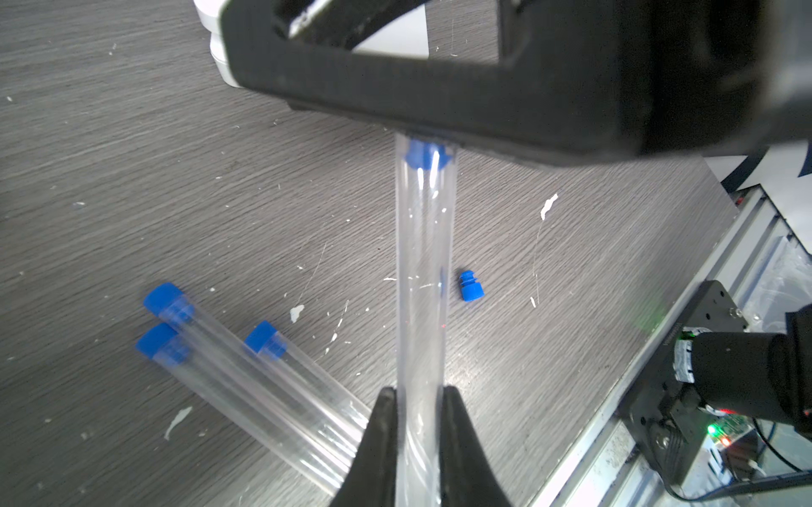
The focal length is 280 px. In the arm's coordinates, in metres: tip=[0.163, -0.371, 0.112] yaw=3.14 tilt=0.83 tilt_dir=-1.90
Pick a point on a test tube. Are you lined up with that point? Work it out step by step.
Test tube: pixel (280, 434)
Where the gripper would land if lowered straight down: (360, 375)
Gap right in the picture ≈ -0.044 m
Gap up in the picture ≈ -0.028 m
Picture right, in the arm's axes = (cos(yaw), sin(yaw)) = (cos(3.14), sin(3.14)) = (-1.000, 0.002)
Picture up, in the arm's axes = (-sin(yaw), cos(yaw)) = (-0.002, -1.000)
Move = gap right × picture right + gap up × picture up = -0.044 × (-1.000, 0.002) + (-0.028) × (-0.002, -1.000) = (0.044, 0.028) m
Target = tip + move = (0.163, -0.371) + (0.044, 0.028) = (0.207, -0.343) m
Length of the move = √(0.044² + 0.028²) = 0.052 m
Lined up (within 0.02 m)? 0.052 ≥ 0.02, so no
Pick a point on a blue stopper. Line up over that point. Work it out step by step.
Blue stopper: pixel (469, 286)
Where the gripper would land if lowered straight down: (360, 375)
Gap right in the picture ≈ 0.078 m
Gap up in the picture ≈ 0.057 m
Picture right, in the arm's axes = (cos(yaw), sin(yaw)) = (cos(3.14), sin(3.14)) = (-1.000, 0.002)
Picture up, in the arm's axes = (-sin(yaw), cos(yaw)) = (-0.002, -1.000)
Move = gap right × picture right + gap up × picture up = 0.078 × (-1.000, 0.002) + 0.057 × (-0.002, -1.000) = (-0.078, -0.057) m
Target = tip + move = (0.163, -0.371) + (-0.078, -0.057) = (0.085, -0.428) m
Length of the move = √((-0.078)² + (-0.057)²) = 0.097 m
Lined up before the move (within 0.02 m)? 0.097 ≥ 0.02, so no
